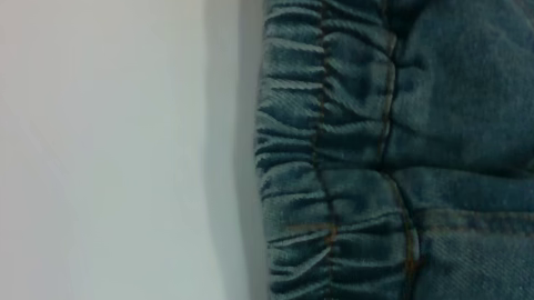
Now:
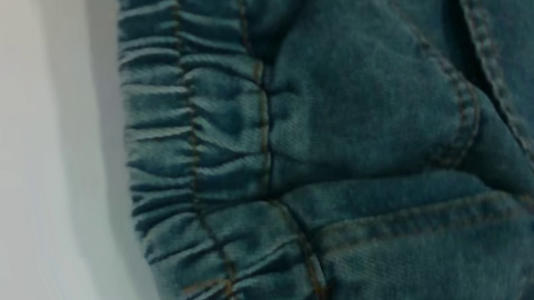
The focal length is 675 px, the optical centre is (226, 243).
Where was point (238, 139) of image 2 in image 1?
[363, 103]
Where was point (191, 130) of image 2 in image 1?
[322, 88]
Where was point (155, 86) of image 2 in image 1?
[297, 42]
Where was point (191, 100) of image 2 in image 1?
[326, 60]
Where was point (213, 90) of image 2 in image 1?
[347, 54]
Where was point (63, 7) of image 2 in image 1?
out of view
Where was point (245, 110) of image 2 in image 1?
[374, 78]
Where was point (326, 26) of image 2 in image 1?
[458, 10]
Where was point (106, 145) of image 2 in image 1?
[244, 91]
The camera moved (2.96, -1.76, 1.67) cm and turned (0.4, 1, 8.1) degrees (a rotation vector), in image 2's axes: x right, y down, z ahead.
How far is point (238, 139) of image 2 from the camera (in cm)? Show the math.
Same point in image 1: (363, 103)
Lens distortion: small
With the camera's turn undone = (363, 103) rotated by (-0.4, -1, -8.1) degrees = (330, 91)
Disparity in x = 330 - 238 = 92 px
Pixels from centre = 330 - 226 = 104 px
Depth = (focal length · move right - pixels from centre · move ahead) / disparity = (675 · 2.96 - 104 · 1.67) / 92 = (1998 - 173.68) / 92 = 1824.32 / 92 = 19.8 cm
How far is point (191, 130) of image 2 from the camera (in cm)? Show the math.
Same point in image 1: (322, 88)
Lens distortion: small
With the camera's turn undone = (322, 88) rotated by (-0.4, -1, -8.1) degrees = (288, 82)
Disparity in x = 288 - 191 = 97 px
Pixels from centre = 288 - 226 = 62 px
Depth = (focal length · move right - pixels from centre · move ahead) / disparity = (675 · 2.96 - 62 · 1.67) / 97 = (1998 - 103.54) / 97 = 1894.46 / 97 = 19.5 cm
